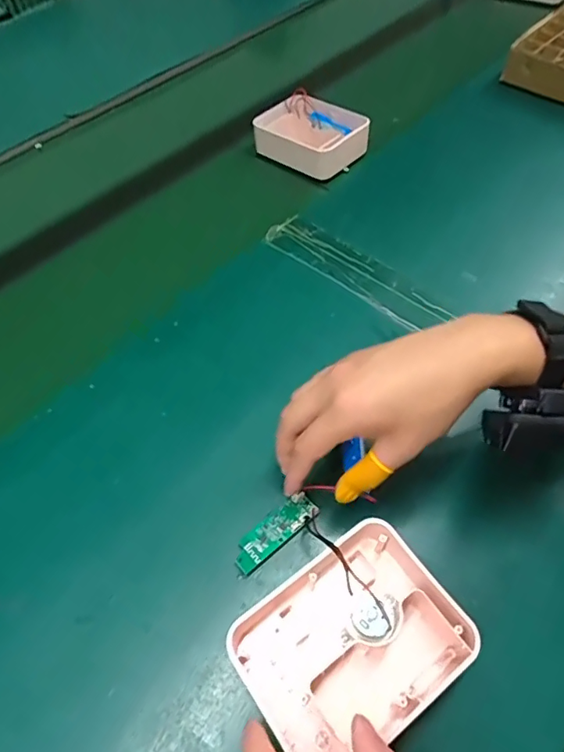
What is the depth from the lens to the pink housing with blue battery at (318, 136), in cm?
64.9
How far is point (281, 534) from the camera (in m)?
0.36
